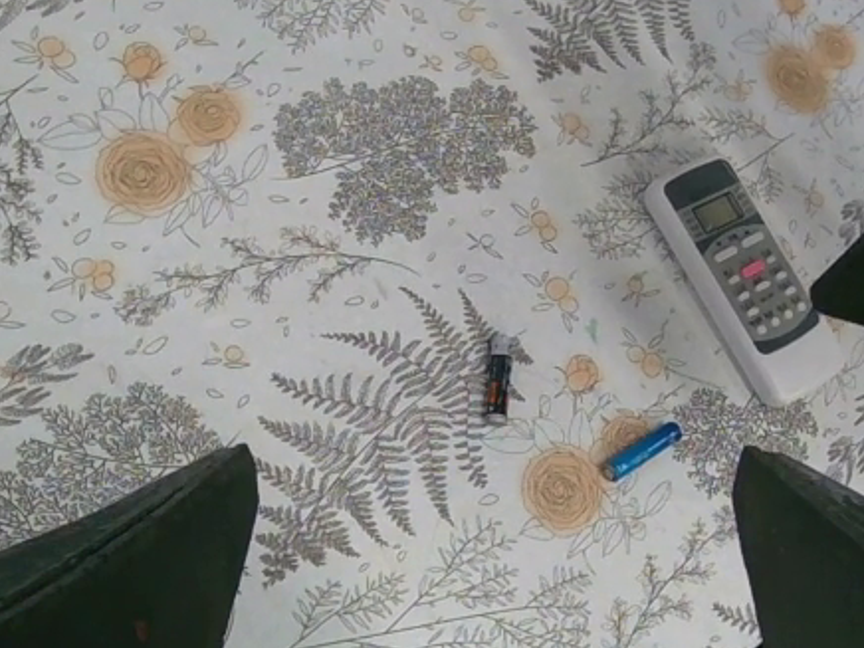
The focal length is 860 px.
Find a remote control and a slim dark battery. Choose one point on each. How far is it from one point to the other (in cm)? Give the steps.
Remote control: at (722, 240), depth ≈ 43.8 cm
Slim dark battery: at (500, 359), depth ≈ 39.5 cm
Difference in the image plane ≈ 12.9 cm
Depth difference = 43.8 − 39.5 = 4.3 cm
Total distance = √(difference in the image plane² + depth difference²) = √(12.9² + 4.3²) = 13.6 cm
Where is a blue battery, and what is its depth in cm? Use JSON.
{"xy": [668, 432], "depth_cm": 41.0}
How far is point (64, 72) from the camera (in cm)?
38.0
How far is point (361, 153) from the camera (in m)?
0.412
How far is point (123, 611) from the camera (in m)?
0.098
